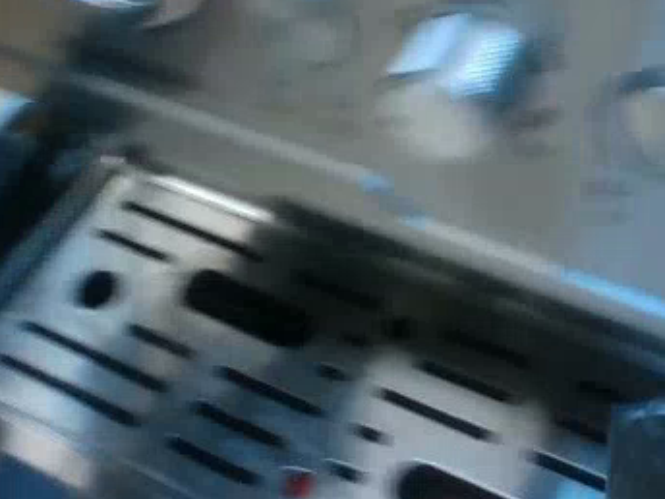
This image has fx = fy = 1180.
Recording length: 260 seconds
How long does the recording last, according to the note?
The recording lasts 260 seconds.
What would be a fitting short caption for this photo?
Blurry slotted metal panel
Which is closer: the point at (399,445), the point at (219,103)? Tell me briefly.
The point at (219,103) is closer.
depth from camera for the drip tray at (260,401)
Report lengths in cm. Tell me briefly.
40.5 centimetres, roughly.
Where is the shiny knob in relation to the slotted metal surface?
The shiny knob is above the slotted metal surface.
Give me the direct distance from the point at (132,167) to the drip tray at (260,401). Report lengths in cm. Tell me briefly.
Approximately 12.8 centimetres.
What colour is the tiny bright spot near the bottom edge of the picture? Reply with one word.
Red
